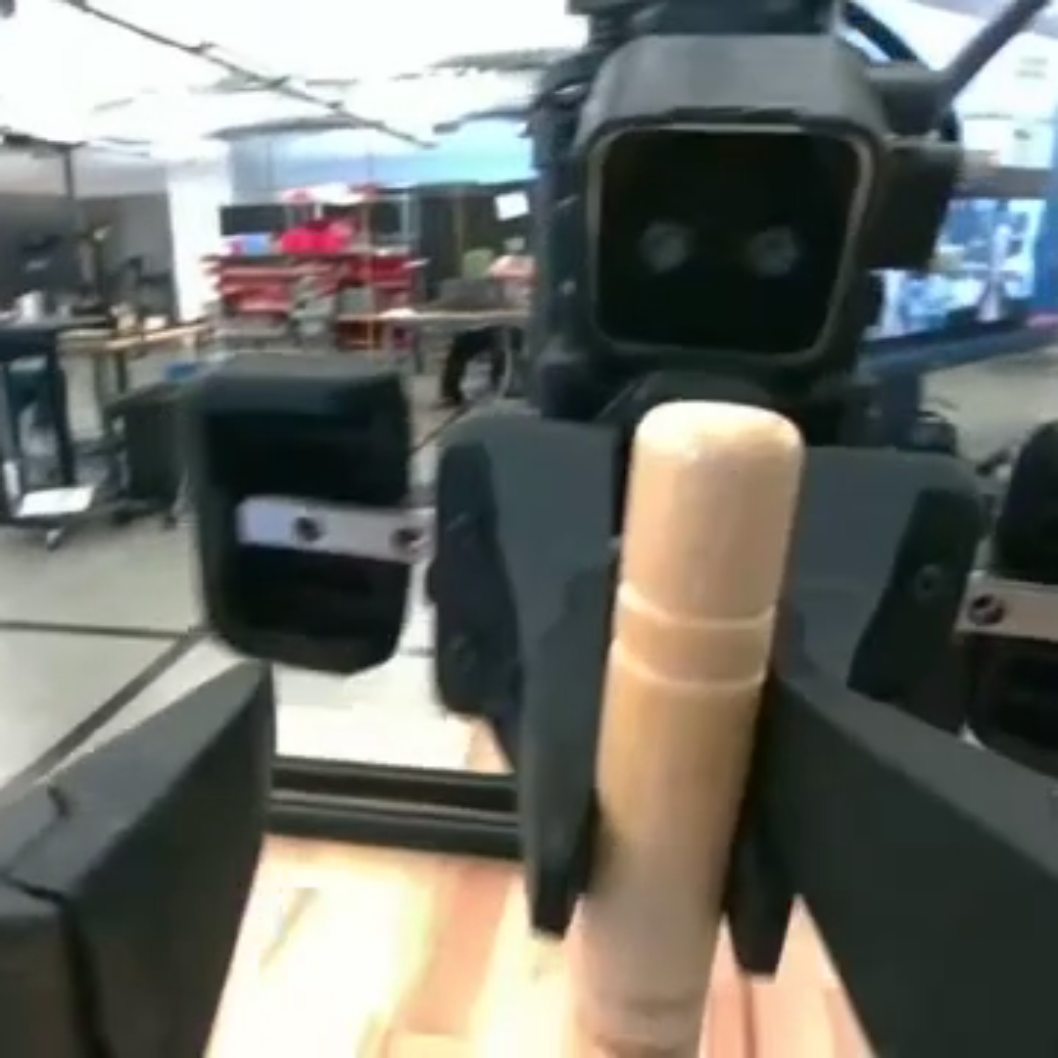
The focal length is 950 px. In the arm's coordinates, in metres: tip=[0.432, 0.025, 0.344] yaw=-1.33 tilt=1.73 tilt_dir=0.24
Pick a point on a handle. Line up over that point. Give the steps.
Handle: at (695, 706)
Where the gripper would land: (518, 827)
Gap right in the image ≈ 0.017 m
Gap up in the image ≈ -0.009 m, ignoring height (the point only appears above the landing spot because of the viewpoint)
Image right, in the arm's axes = (cos(yaw), sin(yaw)) = (cos(-1.33), sin(-1.33)) = (0.238, -0.971)
Image up, in the arm's axes = (-sin(yaw), cos(yaw)) = (0.971, 0.238)
Move = gap right × image right + gap up × image up = 0.017 × (0.238, -0.971) + (-0.009) × (0.971, 0.238) = (-0.005, -0.019) m
Goal = tip + move = (0.432, 0.025) + (-0.005, -0.019) = (0.427, 0.006) m
Length of the move = √((-0.005)² + (-0.019)²) = 0.01965 m
Lined up to begin with (within 0.02 m)? 0.01965 < 0.02, so yes
